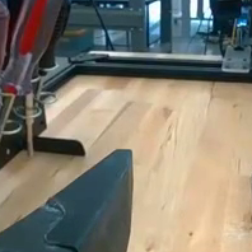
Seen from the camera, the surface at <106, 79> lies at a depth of 764 mm.
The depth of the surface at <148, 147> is 518 mm.
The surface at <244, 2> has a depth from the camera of 558 mm.
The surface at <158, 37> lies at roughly 2799 mm from the camera.
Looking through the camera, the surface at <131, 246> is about 358 mm away.
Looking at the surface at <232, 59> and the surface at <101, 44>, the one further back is the surface at <101, 44>.
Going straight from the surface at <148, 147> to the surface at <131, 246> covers 179 mm.
